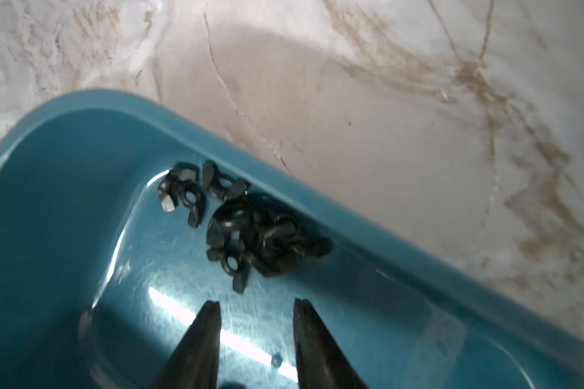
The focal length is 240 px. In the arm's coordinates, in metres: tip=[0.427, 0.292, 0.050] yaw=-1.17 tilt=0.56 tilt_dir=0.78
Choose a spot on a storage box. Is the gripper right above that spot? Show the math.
Storage box: pixel (72, 104)
Where the gripper would land: (270, 286)
Error right in the image ≈ -0.056 m
Error up in the image ≈ 0.073 m
Image right, in the arm's axes = (cos(yaw), sin(yaw)) = (cos(-1.17), sin(-1.17)) = (0.390, -0.921)
Image up, in the arm's axes = (-sin(yaw), cos(yaw)) = (0.921, 0.390)
Move = error right * image right + error up * image up = -0.056 * (0.390, -0.921) + 0.073 * (0.921, 0.390) = (0.045, 0.080) m
Target = tip + move = (0.427, 0.292) + (0.045, 0.080) = (0.472, 0.372) m
Length of the move = sqrt(0.045^2 + 0.080^2) = 0.092 m
Lined up (within 0.02 m)? 0.092 >= 0.02, so no
